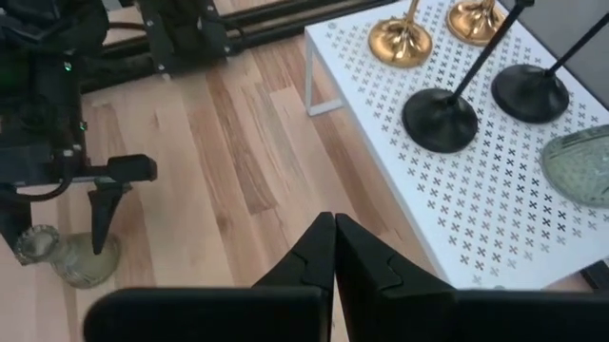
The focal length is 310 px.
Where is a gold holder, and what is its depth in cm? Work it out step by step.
Pixel: (401, 43)
Opposite edges: (370, 47), (424, 30)
Apparent size = √((424 − 370)² + (47 − 30)²) = 57 px
Real size ≈ 6.1 cm
Distance from the camera = focal length × real size / apparent size = 310 × 6.1 / 57 = 33.2 cm
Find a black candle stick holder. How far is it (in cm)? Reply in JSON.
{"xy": [439, 114], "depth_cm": 26.6}
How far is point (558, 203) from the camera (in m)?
0.254
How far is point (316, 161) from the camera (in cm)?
44.0
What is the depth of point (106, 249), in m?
0.365
